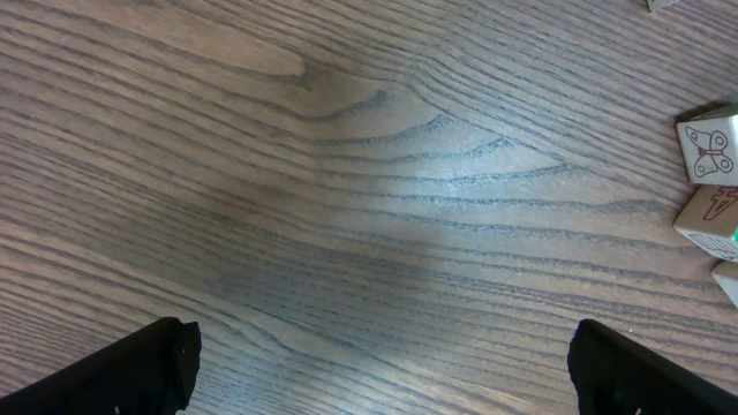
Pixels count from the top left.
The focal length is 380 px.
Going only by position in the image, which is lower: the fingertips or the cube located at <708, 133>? the fingertips
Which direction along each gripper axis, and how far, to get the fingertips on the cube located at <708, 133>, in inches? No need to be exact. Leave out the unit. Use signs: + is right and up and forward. [6, 1, 4]
